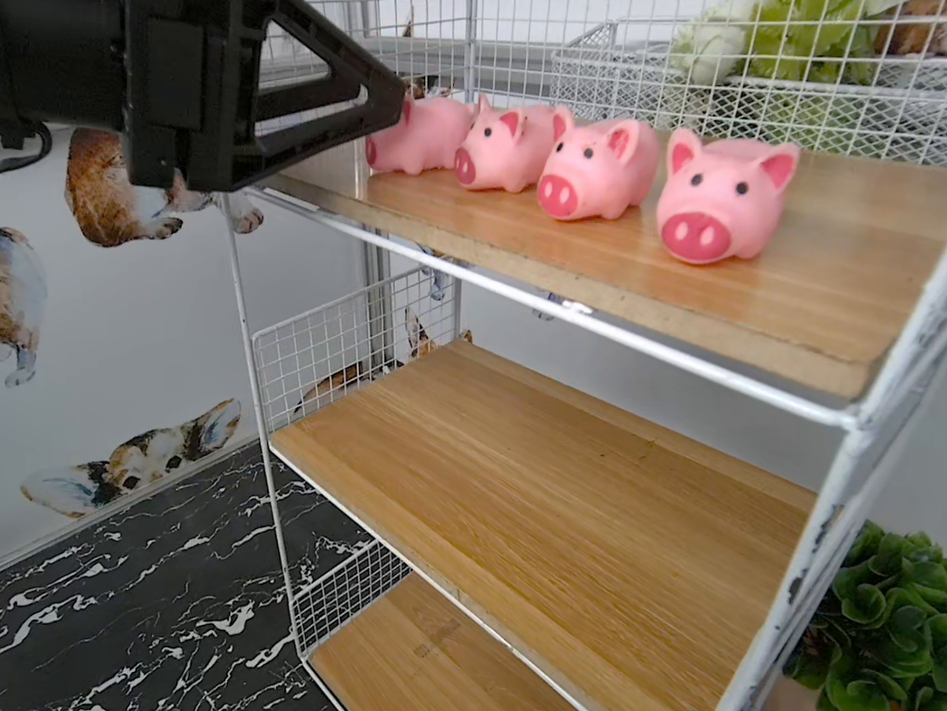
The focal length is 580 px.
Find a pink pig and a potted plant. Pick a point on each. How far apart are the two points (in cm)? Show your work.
Pink pig: pixel (723, 191), depth ≈ 15.9 cm
Potted plant: pixel (910, 659), depth ≈ 33.6 cm
Gap across the image ≈ 28.0 cm
Depth gap = 33.6 - 15.9 = 17.7 cm
Distance = sqrt(gap across the image^2 + depth gap^2) = sqrt(28.0^2 + 17.7^2) = 33.1 cm
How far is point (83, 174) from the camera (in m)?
0.623
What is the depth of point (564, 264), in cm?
17.8
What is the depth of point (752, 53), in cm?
31.6
